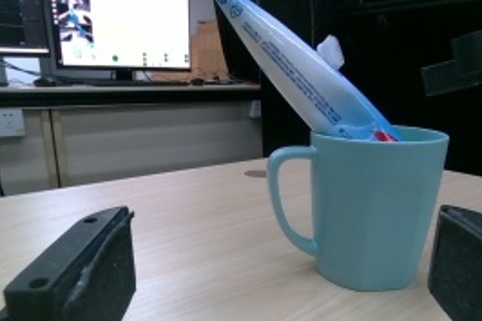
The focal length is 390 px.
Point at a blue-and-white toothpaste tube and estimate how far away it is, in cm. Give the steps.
Position in the image: (332, 106)
Opposite edges: (278, 90), (315, 53)
Apparent size = √((315 - 278)² + (90 - 53)²) = 52 px
True size ≈ 3.4 cm
Depth = focal length × true size / apparent size = 390 × 3.4 / 52 = 25.5 cm
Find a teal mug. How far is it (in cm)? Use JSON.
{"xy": [374, 178], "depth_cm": 23.6}
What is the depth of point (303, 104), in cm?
26.8
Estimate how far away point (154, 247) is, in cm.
32.6
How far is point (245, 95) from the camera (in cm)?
139.2
